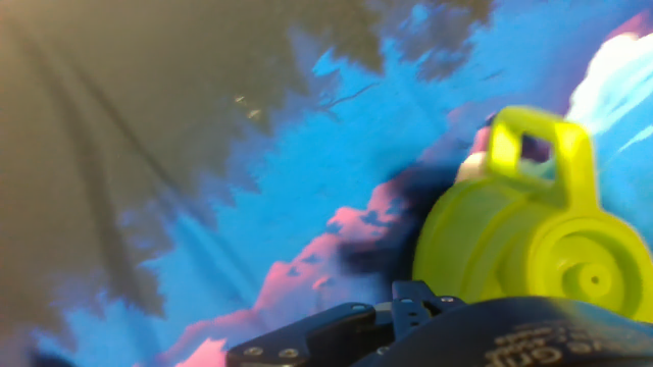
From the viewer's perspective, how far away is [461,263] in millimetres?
311

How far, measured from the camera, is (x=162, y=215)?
1.307 feet

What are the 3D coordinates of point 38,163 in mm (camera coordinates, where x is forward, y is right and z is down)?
(388, -247, -18)

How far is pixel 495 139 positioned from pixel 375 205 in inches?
4.52

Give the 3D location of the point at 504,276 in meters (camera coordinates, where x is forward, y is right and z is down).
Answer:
(0.274, 0.102, 0.054)

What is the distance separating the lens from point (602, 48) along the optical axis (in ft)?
1.327

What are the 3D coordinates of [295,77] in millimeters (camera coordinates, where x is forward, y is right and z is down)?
(395, -32, -92)

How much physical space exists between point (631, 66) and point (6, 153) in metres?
0.542

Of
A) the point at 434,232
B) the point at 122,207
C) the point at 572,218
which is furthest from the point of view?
the point at 122,207

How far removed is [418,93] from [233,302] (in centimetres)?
24.6

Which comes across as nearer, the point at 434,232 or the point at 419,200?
the point at 434,232

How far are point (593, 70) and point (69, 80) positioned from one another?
1.464ft

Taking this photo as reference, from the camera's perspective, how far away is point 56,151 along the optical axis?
388 millimetres

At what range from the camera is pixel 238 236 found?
0.406m

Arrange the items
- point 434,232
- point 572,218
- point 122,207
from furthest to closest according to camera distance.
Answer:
point 122,207, point 434,232, point 572,218

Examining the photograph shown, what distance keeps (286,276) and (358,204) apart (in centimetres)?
9.2

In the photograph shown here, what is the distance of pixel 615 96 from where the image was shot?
1.349 ft

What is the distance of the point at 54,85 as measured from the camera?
38.2cm

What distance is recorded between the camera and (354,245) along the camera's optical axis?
0.414 meters

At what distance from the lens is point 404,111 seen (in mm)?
404

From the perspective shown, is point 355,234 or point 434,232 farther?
point 355,234

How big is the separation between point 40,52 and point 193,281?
228 mm

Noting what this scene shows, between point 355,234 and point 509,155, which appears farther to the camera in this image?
point 355,234
